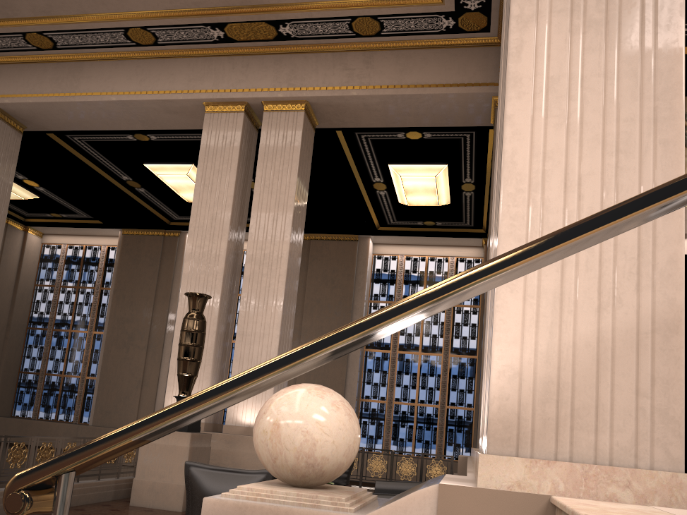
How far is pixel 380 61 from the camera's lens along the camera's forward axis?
10178mm

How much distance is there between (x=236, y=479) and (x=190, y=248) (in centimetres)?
654

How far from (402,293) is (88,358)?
30.6ft

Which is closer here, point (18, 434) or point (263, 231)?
point (263, 231)

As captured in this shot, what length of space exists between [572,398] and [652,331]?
1.30 ft

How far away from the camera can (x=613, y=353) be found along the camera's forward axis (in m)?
2.34

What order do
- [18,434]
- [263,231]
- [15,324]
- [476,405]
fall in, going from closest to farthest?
[263,231] → [476,405] → [18,434] → [15,324]

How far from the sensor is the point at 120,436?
1.92 meters

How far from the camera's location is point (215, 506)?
243 cm

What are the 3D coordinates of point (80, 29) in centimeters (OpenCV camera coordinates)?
(-431, -371, 1067)

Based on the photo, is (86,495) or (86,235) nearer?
(86,495)

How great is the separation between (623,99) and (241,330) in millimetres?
7607

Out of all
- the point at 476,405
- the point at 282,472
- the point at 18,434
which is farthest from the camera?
the point at 18,434

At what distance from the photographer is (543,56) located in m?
2.75

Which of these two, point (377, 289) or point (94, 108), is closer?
point (94, 108)

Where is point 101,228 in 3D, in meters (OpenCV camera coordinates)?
(-7.08, -0.82, 18.40)

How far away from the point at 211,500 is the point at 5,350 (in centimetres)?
1808

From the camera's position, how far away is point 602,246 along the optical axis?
8.08 feet

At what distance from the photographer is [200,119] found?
11357mm

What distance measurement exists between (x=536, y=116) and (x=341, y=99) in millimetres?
7881

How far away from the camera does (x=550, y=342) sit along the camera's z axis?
239 centimetres

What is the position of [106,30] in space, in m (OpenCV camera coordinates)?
(-3.86, -3.67, 10.64)

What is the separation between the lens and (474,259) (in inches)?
655
